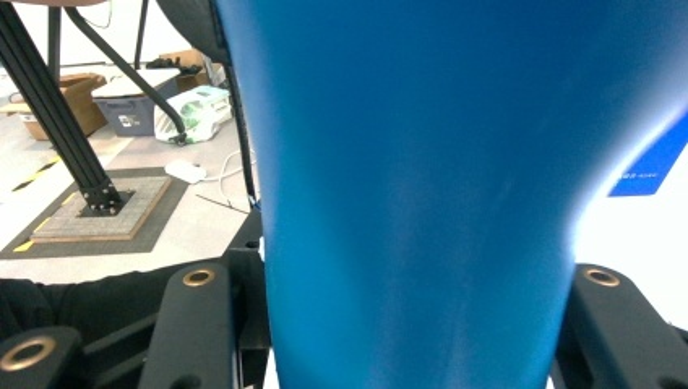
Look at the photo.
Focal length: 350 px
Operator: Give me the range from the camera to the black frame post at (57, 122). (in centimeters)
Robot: Roughly 134.0 cm from the viewpoint.
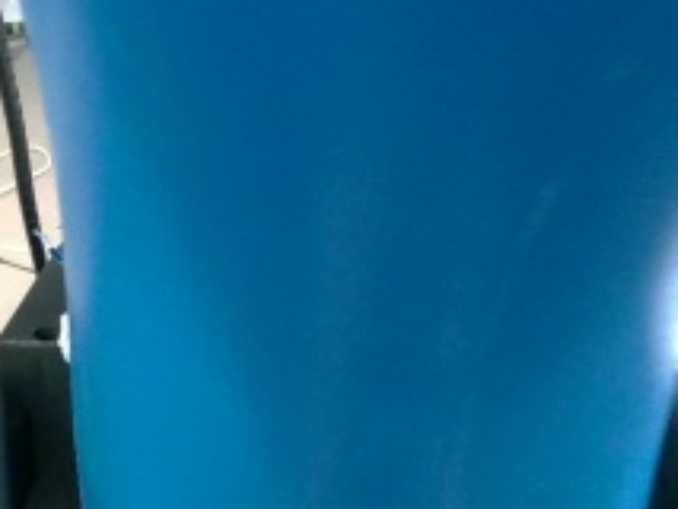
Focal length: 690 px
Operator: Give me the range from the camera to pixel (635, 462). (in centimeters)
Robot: Roughly 6.5 cm from the viewpoint.
